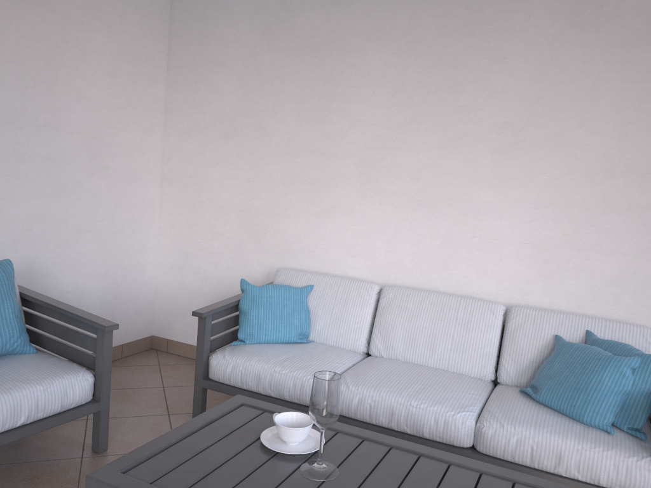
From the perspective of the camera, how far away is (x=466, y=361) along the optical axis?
2.79 metres

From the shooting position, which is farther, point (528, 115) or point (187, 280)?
point (187, 280)

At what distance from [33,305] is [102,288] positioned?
32.0 inches

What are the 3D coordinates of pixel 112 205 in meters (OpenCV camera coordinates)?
(-1.35, -0.24, 3.57)

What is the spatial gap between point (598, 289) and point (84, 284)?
2.90 meters

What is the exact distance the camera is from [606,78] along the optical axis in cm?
274

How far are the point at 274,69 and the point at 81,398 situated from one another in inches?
86.1

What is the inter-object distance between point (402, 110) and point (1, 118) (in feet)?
6.87

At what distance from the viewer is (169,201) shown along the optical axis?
392 cm

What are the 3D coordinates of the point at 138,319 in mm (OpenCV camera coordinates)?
(-1297, 526, 3905)

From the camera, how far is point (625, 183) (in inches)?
107

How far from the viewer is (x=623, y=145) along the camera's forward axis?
8.93 ft

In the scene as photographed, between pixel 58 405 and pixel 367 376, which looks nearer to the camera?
pixel 58 405

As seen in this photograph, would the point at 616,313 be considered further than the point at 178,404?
No

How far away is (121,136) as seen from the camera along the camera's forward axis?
3.57 metres

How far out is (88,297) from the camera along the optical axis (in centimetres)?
349

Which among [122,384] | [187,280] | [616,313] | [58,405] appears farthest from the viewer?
[187,280]

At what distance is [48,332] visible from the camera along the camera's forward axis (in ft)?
8.91

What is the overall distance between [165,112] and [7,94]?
1.16 metres

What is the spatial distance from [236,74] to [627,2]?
2225mm

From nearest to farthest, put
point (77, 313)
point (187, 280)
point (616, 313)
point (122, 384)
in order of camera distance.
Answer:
point (77, 313) → point (616, 313) → point (122, 384) → point (187, 280)

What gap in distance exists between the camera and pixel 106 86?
3.41 metres

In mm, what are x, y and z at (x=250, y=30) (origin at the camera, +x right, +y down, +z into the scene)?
(-472, -1352, 3563)
